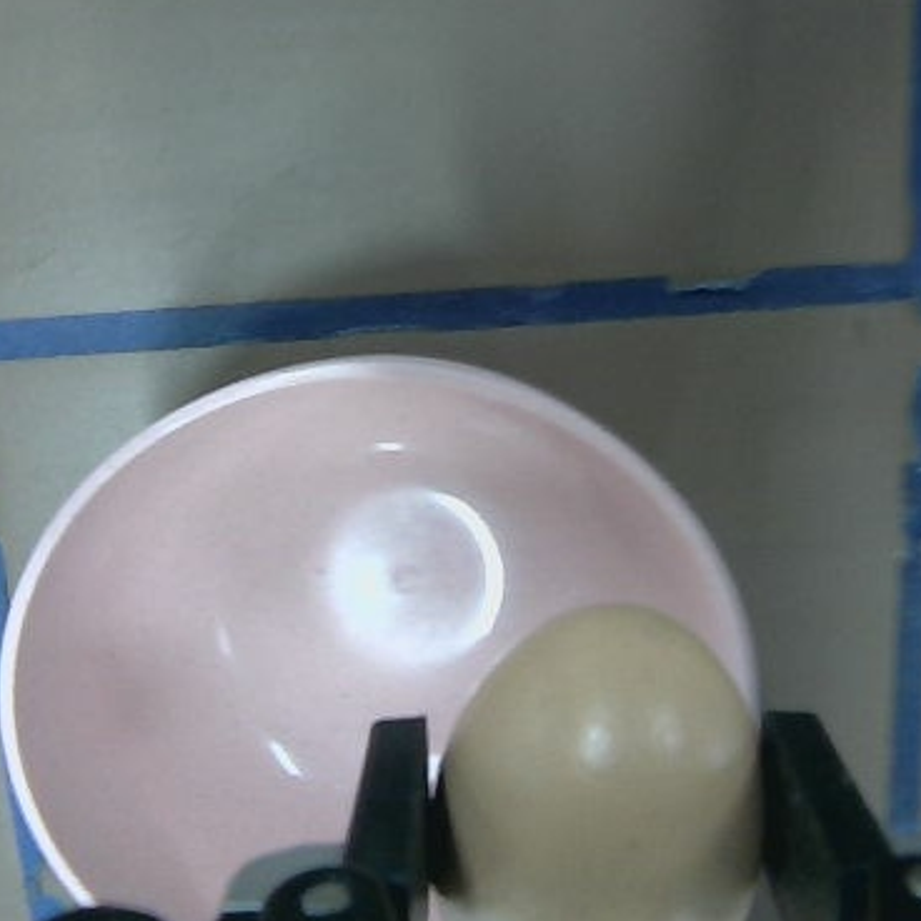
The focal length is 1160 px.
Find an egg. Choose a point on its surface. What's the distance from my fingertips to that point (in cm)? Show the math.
Where the fingertips would meet: at (591, 787), depth ≈ 16.0 cm
Egg: at (599, 774), depth ≈ 14.3 cm
Ahead = object depth − fingertip depth = 14.3 − 16.0 = -1.7 cm
Right of the fingertips ≈ 0.0 cm
Down from the fingertips ≈ -0.8 cm
Total distance = √(ahead² + right² + down²) = √((-1.7)² + 0.0² + (-0.8)²) = 1.9 cm
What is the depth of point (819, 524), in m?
0.291
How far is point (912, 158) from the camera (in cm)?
26.7
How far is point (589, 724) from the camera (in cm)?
14.5
